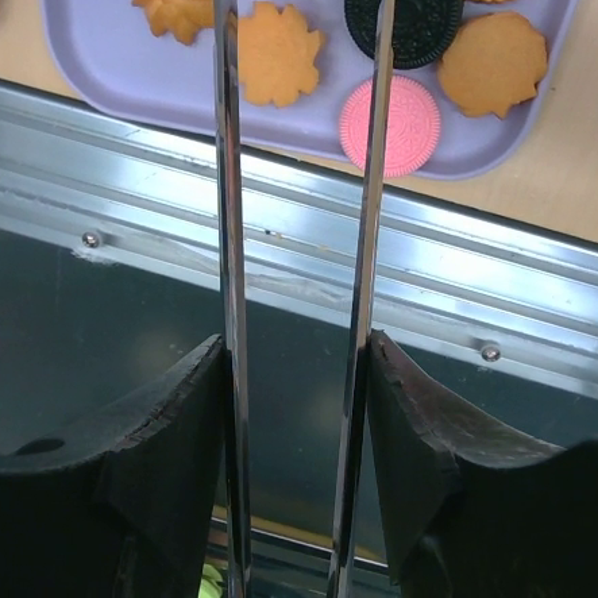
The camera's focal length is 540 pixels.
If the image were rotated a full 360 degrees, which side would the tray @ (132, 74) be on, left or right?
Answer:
Left
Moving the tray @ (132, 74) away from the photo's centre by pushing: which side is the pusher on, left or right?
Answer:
Right
